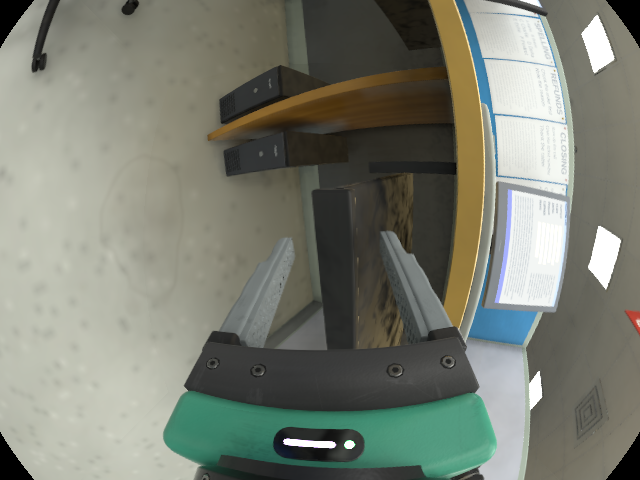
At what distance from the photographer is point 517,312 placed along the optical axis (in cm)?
64.1

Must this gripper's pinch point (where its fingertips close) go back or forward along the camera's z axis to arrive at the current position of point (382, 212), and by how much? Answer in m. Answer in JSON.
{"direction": "forward", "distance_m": 0.066}

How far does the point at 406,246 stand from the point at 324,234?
0.229 meters

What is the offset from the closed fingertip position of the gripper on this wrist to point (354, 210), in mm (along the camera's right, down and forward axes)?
(12, -24, -13)

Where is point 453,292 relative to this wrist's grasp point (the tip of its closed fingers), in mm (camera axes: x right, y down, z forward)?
(115, 47, 17)

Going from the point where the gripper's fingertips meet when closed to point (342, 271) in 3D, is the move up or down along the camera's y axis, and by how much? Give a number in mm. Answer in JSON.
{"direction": "down", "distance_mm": 21}

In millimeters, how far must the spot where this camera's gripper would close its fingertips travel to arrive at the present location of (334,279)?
31

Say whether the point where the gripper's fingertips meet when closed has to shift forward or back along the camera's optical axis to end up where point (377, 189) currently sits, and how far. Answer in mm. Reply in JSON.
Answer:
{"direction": "forward", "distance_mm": 47}

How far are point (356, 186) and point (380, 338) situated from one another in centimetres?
23.4

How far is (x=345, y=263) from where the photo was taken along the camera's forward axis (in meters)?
0.168

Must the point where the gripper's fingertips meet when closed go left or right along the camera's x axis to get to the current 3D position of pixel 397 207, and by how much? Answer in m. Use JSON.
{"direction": "right", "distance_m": 0.089}

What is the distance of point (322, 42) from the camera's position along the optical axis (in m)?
0.746

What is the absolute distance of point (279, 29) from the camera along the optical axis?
0.773 metres

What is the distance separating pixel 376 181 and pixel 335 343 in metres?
0.165

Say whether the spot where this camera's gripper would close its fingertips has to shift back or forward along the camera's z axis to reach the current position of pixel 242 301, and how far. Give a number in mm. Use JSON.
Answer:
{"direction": "back", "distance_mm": 68}

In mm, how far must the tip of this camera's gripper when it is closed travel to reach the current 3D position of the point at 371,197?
67

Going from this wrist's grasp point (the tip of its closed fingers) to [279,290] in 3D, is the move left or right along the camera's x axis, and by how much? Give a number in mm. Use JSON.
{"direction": "left", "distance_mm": 36}

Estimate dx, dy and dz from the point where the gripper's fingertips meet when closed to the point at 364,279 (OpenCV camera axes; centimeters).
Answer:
(3.1, 3.5, 4.5)

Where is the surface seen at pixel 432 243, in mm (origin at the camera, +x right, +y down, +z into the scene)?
(439, 14, 804)

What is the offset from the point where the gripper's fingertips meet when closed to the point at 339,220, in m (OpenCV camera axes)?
(0.001, -0.017, -0.009)
